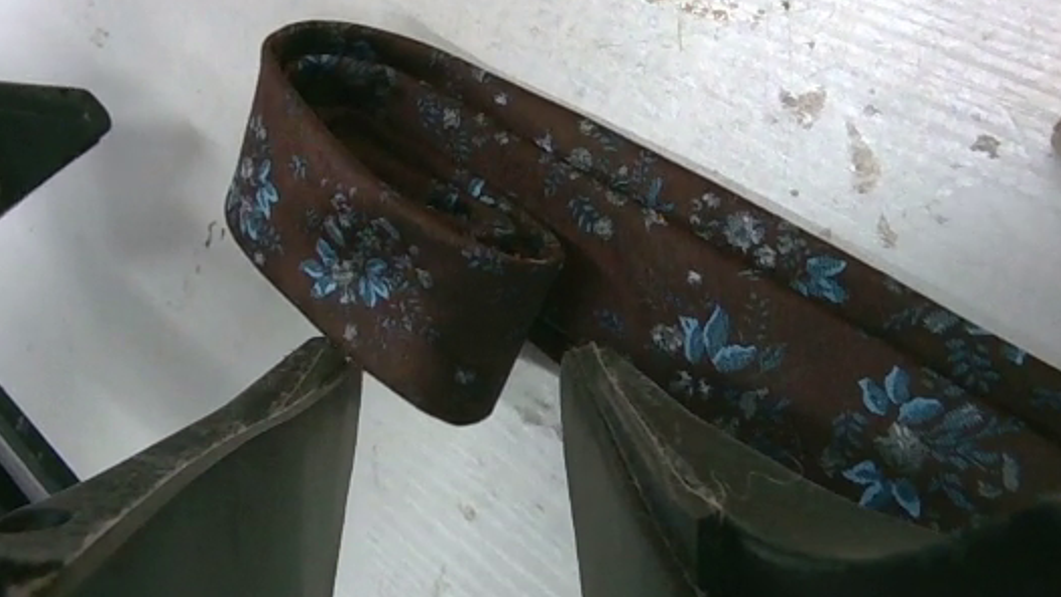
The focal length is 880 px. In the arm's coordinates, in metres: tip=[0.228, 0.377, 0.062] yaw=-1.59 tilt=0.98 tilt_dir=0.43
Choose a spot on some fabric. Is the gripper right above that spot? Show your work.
Fabric: pixel (483, 263)
Spot straight below the gripper: (519, 344)
Offset right in the picture: about -0.002 m
Offset up in the picture: about 0.016 m
Picture right, in the arm's axes = (cos(yaw), sin(yaw)) = (cos(-1.59), sin(-1.59)) = (-0.019, -1.000)
Picture up, in the arm's axes = (-sin(yaw), cos(yaw)) = (1.000, -0.019)
Move = offset right * picture right + offset up * picture up = -0.002 * (-0.019, -1.000) + 0.016 * (1.000, -0.019) = (0.016, 0.002) m
Target = tip + move = (0.228, 0.377) + (0.016, 0.002) = (0.244, 0.379) m
Length of the move = sqrt(0.016^2 + 0.002^2) = 0.016 m
Lined up (within 0.02 m)? 0.016 < 0.02, so yes
